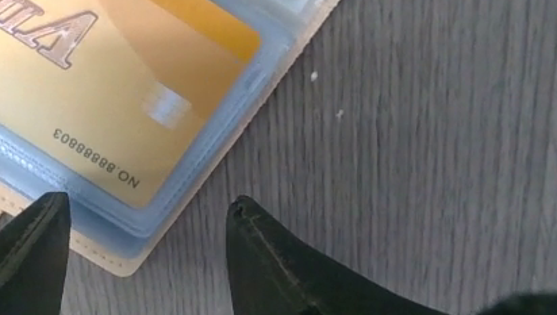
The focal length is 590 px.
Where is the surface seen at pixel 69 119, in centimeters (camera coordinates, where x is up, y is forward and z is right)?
(0.9, 13.7, -5.1)

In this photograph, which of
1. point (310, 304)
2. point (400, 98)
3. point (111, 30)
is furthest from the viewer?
point (400, 98)

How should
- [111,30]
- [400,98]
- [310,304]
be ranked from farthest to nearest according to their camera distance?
[400,98]
[111,30]
[310,304]

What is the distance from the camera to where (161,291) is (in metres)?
0.17

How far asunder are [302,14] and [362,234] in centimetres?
6.2

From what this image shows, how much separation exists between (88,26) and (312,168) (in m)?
0.07

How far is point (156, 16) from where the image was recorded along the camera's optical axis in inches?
5.10

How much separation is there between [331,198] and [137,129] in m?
0.05

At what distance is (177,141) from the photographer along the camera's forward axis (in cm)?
14.2

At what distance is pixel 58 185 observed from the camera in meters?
0.14

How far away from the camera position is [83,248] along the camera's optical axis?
15.6 cm

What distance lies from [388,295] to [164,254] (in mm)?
89

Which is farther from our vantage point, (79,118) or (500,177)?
(500,177)

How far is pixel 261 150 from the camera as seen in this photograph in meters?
0.15

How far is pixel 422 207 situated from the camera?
0.16m

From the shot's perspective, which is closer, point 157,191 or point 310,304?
point 310,304

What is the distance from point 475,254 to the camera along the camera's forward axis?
167 millimetres

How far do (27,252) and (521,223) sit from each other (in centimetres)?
12.4

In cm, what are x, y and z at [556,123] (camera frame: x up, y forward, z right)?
(0.8, 15.5, 6.5)

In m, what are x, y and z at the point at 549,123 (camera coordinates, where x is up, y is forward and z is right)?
(0.008, 0.155, 0.063)

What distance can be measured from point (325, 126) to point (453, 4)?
4.0cm

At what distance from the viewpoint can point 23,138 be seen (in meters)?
0.14

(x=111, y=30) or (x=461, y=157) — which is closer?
(x=111, y=30)
